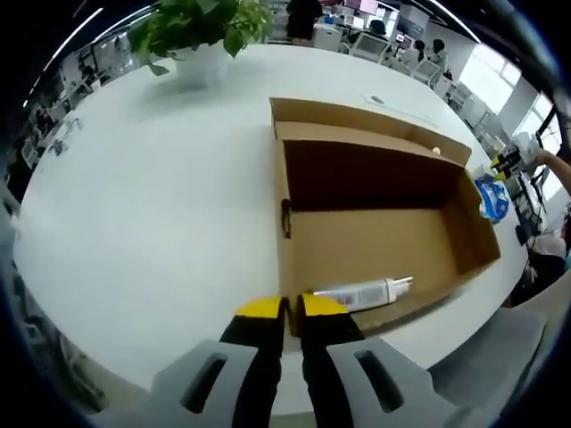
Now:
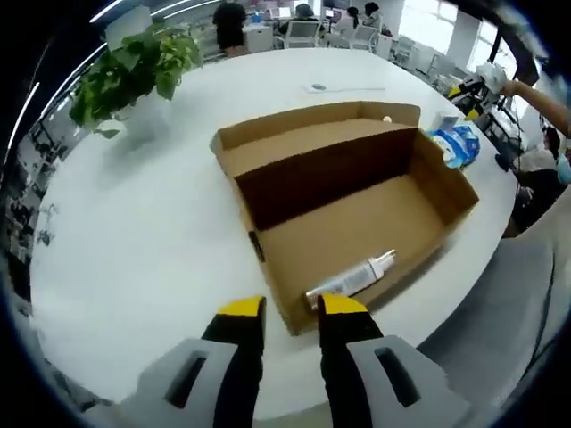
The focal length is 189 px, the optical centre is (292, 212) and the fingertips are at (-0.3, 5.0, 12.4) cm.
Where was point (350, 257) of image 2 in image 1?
[371, 271]
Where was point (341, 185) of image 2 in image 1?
[378, 195]
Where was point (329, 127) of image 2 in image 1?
[380, 137]
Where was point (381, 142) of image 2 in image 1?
[428, 167]
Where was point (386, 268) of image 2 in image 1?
[400, 294]
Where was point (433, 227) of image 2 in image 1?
[449, 271]
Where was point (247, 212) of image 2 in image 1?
[286, 179]
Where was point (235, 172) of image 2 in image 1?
[285, 136]
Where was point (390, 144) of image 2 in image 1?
[435, 173]
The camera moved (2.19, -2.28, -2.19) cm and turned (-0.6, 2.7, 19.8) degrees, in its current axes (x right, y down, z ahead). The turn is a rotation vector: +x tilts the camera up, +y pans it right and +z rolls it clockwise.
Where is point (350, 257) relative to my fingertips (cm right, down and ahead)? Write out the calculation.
Match in image 1: (371, 271)
Lens distortion: too large to triangulate
Estimated depth: about 22.6 cm
Right of the camera: about 7.3 cm
Down from the camera: about 5.7 cm
From the fingertips = (right, down, depth) - fingertips = (7.3, 5.7, 22.6) - (-0.3, 5.0, 12.4) = (7.6, 0.7, 10.2) cm
Between the fingers? no
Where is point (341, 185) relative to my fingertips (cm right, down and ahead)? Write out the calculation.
Match in image 1: (378, 195)
Lens distortion: too large to triangulate
Estimated depth: about 26.6 cm
Right of the camera: about 7.0 cm
Down from the camera: about -4.0 cm
From the fingertips = (right, down, depth) - fingertips = (7.0, -4.0, 26.6) - (-0.3, 5.0, 12.4) = (7.3, -9.0, 14.2) cm
Between the fingers? no
